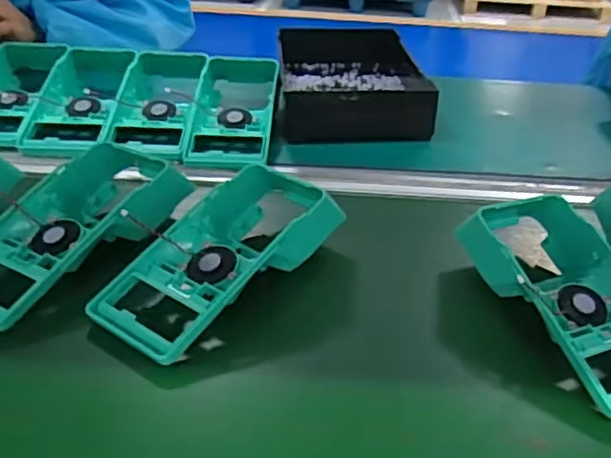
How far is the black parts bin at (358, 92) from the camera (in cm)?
74.8
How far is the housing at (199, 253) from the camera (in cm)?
44.8
